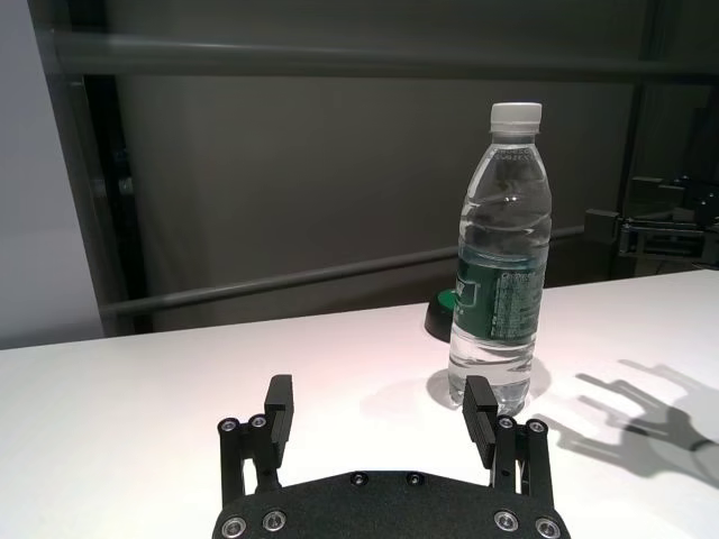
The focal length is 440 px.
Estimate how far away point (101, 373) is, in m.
0.391
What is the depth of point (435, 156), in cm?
99.3
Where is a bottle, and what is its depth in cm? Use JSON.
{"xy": [501, 264], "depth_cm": 28.2}
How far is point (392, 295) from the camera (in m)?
1.073
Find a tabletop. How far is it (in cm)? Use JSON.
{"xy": [134, 414], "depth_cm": 33.5}
